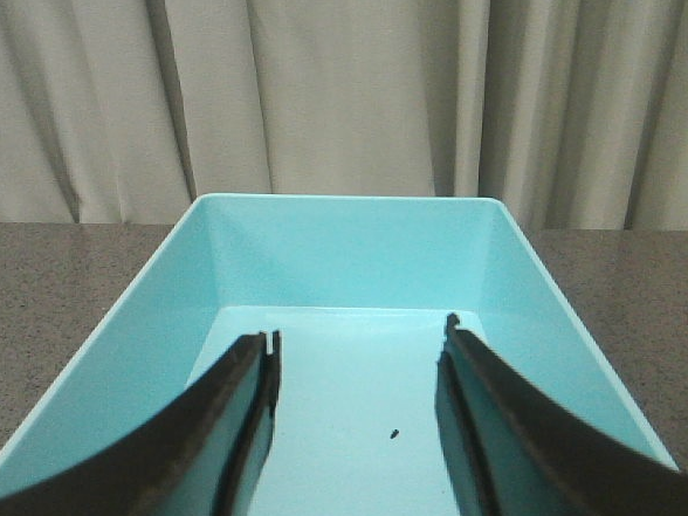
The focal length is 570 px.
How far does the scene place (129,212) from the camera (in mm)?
644

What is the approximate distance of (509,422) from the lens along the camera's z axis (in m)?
0.081

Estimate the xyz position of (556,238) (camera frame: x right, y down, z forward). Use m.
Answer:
(0.233, -0.022, 0.629)

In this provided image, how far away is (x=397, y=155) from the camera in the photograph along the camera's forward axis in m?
0.616

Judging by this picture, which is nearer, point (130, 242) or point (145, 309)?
point (145, 309)

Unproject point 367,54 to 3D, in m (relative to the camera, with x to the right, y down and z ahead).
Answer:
(0.024, -0.204, 0.567)

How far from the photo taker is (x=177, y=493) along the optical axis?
6.8cm

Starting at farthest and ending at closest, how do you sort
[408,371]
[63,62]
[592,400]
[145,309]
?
[63,62] → [408,371] → [145,309] → [592,400]

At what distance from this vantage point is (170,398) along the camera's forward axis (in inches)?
14.56

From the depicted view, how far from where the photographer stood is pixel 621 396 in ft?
0.783

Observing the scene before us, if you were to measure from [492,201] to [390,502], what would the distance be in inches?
9.17

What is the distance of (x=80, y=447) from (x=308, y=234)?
9.44 inches

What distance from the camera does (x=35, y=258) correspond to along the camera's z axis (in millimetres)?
575

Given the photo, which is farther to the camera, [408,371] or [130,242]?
[130,242]

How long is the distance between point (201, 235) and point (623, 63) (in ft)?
1.508

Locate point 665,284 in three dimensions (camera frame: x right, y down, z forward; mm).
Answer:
(298, 25, 534)

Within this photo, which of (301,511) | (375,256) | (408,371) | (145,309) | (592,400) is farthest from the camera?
(375,256)

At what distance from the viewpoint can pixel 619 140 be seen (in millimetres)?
612

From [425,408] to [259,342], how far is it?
0.284m

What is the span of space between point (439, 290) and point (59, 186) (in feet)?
1.444

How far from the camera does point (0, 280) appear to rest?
1.760 ft

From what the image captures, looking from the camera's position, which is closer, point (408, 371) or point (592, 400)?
point (592, 400)

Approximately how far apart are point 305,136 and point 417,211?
0.745ft
